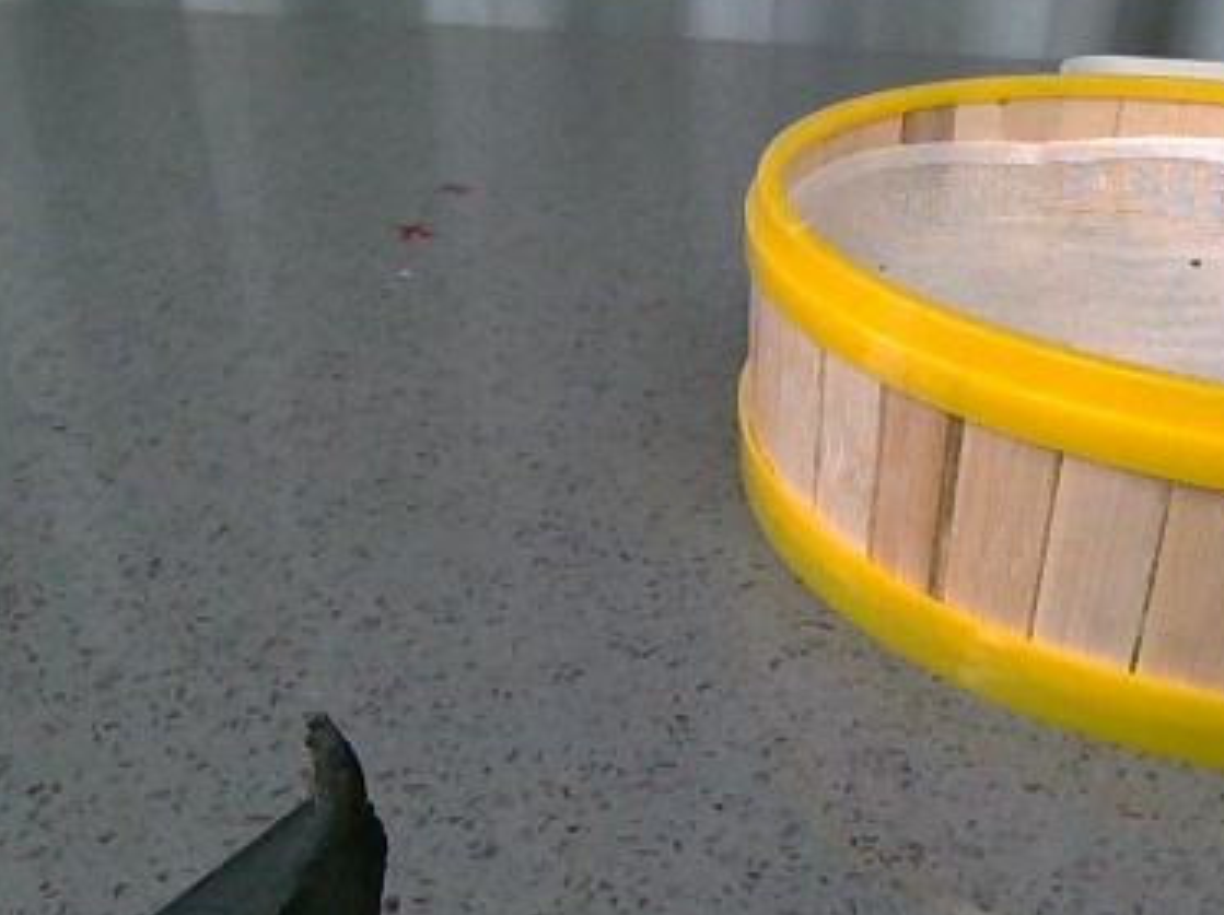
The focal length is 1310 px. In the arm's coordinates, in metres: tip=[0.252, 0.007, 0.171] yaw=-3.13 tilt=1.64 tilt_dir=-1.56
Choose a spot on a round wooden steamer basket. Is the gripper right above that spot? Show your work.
Round wooden steamer basket: at (1212, 572)
Going straight down, the gripper lands: below the picture
Error right in the picture ≈ 0.056 m
Error up in the picture ≈ 0.100 m
Picture right, in the arm's axes = (cos(yaw), sin(yaw)) = (cos(-3.13), sin(-3.13)) = (-1.000, -0.012)
Picture up, in the arm's axes = (-sin(yaw), cos(yaw)) = (0.012, -1.000)
Move = error right × picture right + error up × picture up = 0.056 × (-1.000, -0.012) + 0.100 × (0.012, -1.000) = (-0.055, -0.101) m
Target = tip + move = (0.252, 0.007) + (-0.055, -0.101) = (0.197, -0.094) m
Length of the move = √((-0.055)² + (-0.101)²) = 0.115 m
Lined up (within 0.02 m)? 0.115 ≥ 0.02, so no
